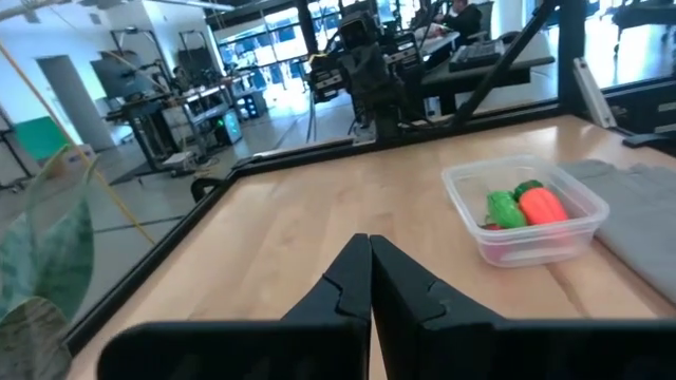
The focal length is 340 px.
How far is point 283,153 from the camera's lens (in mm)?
840

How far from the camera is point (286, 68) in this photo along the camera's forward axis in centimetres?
473.0

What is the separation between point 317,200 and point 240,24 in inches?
190.88

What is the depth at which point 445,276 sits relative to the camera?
1.149 ft

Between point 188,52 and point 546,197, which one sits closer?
point 546,197

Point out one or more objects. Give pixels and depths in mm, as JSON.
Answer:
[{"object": "tub", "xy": [524, 209], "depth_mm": 363}]

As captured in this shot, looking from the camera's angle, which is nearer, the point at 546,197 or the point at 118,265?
the point at 546,197

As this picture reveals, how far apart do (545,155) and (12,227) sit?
618 mm

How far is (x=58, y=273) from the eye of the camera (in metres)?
0.18

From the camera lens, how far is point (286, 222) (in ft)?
1.77

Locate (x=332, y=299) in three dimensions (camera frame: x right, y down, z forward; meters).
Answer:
(-0.002, 0.020, 0.065)

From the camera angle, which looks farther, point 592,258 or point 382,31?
point 382,31

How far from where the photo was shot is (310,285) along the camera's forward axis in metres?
0.39

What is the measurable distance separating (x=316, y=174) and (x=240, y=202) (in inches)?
6.32

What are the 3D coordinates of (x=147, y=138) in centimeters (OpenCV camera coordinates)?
(-235.6, -66.5, 413.9)

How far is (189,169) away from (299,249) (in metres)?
4.03

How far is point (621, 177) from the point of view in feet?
1.30

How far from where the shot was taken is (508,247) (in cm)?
31.8
